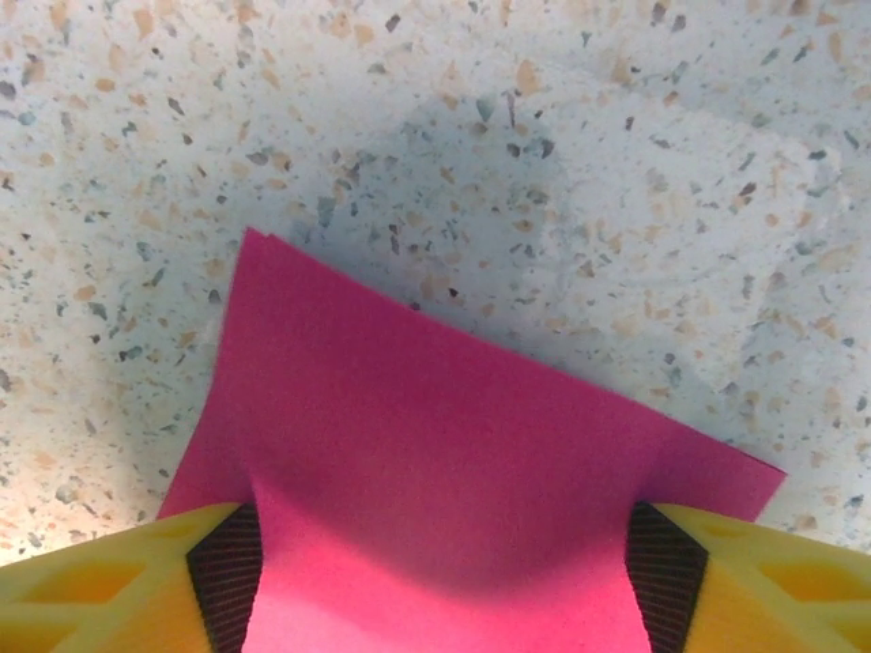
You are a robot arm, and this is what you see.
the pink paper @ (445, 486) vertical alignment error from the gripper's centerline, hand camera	Up: 0.009 meters
